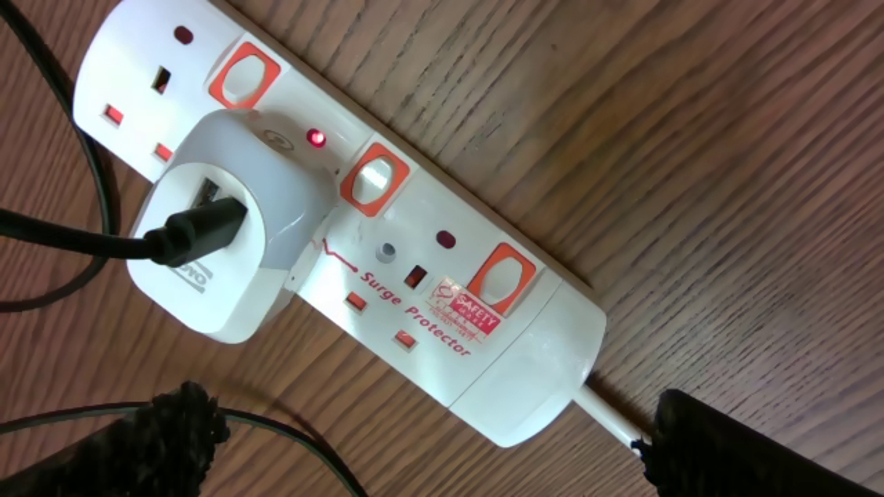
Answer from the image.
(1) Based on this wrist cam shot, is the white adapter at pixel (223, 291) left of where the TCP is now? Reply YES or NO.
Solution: YES
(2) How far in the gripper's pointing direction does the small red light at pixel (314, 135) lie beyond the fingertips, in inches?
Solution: around 3.0 in
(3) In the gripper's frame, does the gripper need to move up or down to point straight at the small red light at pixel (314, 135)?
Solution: up
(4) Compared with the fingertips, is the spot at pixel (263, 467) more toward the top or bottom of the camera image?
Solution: bottom
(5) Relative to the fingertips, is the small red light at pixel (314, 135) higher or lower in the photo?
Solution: higher
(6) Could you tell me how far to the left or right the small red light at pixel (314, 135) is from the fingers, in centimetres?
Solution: left by 4.1 cm
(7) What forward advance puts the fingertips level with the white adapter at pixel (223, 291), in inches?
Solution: around 1.8 in
